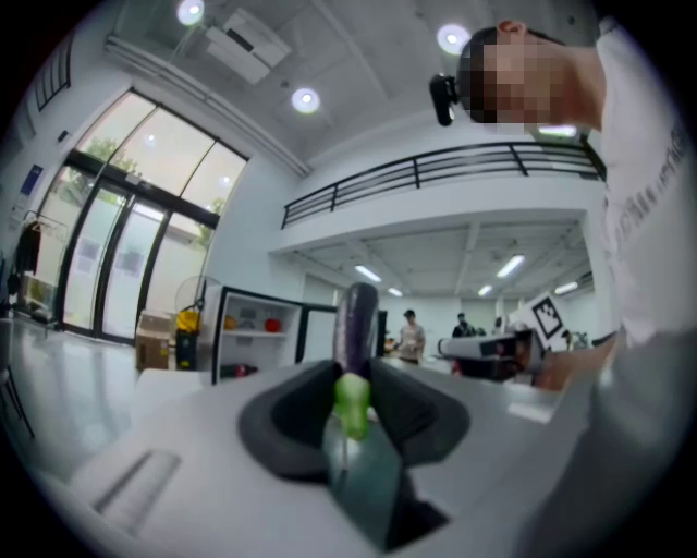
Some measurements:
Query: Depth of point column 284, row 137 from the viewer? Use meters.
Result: 3.20 metres
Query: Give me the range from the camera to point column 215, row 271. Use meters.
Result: 2.50 metres
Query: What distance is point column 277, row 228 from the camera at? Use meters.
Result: 3.61 metres
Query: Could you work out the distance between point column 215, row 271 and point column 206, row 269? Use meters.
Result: 0.16 metres
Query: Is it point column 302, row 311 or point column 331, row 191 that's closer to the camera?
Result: Point column 302, row 311
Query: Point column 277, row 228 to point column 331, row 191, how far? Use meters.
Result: 1.56 metres
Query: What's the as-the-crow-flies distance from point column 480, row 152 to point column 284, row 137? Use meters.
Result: 4.21 metres
